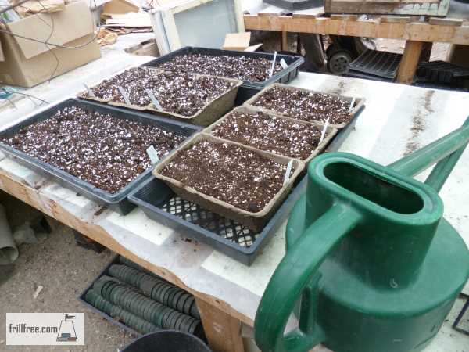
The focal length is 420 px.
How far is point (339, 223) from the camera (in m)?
0.543
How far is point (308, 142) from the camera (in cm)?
95.9
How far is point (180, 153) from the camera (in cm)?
94.9
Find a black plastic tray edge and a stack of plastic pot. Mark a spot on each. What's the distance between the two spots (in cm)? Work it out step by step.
Black plastic tray edge: at (227, 243), depth: about 77.4 cm
Stack of plastic pot: at (144, 301), depth: about 119.4 cm
Offset in the image plane: about 33.3 cm
Depth offset = 119.4 - 77.4 = 42.0 cm
Distance = sqrt(offset in the image plane^2 + depth offset^2) = sqrt(33.3^2 + 42.0^2) = 53.6 cm
